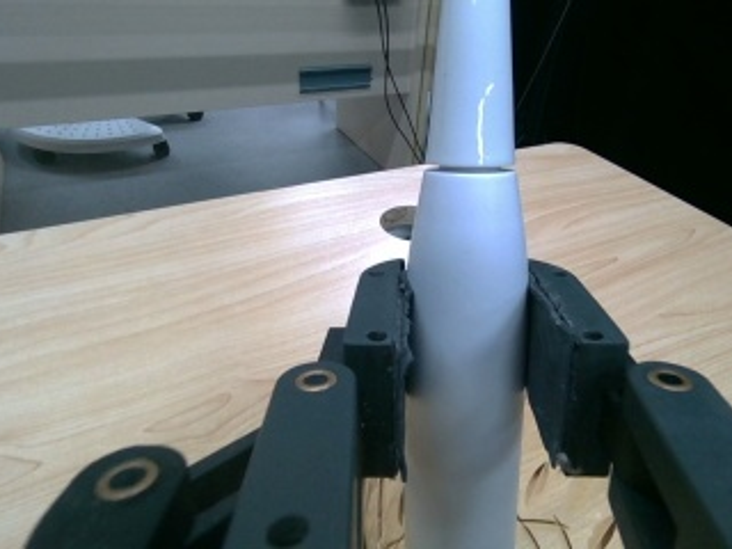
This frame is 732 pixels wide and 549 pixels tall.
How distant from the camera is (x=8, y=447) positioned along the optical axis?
0.213 meters

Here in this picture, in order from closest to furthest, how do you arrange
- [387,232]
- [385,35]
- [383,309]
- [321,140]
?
[383,309] → [387,232] → [385,35] → [321,140]

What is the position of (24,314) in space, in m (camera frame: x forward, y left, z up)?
(0.276, 0.177, -0.021)

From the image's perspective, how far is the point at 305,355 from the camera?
0.257 m

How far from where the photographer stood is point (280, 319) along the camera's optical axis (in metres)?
0.279

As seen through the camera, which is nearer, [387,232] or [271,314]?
[271,314]

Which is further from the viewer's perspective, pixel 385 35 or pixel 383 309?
pixel 385 35

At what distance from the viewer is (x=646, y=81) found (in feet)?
3.636

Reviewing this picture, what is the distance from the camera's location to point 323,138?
1942mm

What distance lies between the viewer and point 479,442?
0.092m

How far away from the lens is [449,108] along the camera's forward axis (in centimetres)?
9.1

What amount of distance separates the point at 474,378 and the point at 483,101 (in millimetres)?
51

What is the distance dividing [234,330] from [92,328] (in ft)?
0.233

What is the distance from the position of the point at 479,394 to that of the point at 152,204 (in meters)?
1.550

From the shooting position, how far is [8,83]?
1.073 m

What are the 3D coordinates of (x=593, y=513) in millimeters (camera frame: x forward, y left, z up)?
(192, -92, -97)

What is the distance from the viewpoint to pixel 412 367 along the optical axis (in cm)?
9.6

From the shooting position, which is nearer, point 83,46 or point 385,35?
point 83,46

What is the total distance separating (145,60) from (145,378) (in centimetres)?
111.9

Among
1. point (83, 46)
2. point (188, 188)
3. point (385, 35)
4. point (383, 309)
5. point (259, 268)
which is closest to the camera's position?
point (383, 309)

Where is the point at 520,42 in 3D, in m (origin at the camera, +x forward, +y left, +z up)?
(1.230, -0.395, 0.592)

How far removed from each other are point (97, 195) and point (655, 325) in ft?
5.186

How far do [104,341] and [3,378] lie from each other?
0.042 meters
